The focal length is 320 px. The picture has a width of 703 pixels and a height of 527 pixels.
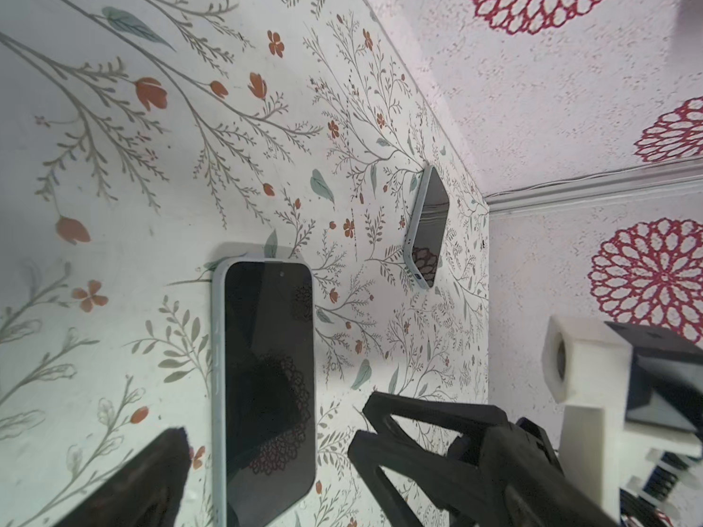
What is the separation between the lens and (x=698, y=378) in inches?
4.86

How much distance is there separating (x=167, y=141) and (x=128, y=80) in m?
0.03

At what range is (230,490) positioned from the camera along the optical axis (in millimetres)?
176

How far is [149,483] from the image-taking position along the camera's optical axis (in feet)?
0.24

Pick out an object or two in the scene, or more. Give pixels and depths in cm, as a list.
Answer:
- phone case [217,376]: 17.7 cm

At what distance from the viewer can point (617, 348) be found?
0.13 meters

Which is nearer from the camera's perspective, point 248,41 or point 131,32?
point 131,32

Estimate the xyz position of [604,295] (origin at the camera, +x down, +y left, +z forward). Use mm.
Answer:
(57, -483, 634)

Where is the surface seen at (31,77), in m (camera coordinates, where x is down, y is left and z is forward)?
(-0.070, 0.127, 0.120)

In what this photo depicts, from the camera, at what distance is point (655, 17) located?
1.262 ft

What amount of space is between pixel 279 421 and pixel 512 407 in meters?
0.62

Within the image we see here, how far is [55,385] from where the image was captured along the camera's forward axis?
0.12 m

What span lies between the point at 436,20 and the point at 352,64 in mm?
178

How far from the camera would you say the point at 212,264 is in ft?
0.59

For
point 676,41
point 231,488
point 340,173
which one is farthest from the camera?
point 676,41

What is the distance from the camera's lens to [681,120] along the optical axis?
0.52 m

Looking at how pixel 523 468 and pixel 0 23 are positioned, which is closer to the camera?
pixel 523 468

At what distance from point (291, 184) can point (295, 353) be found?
11.4cm
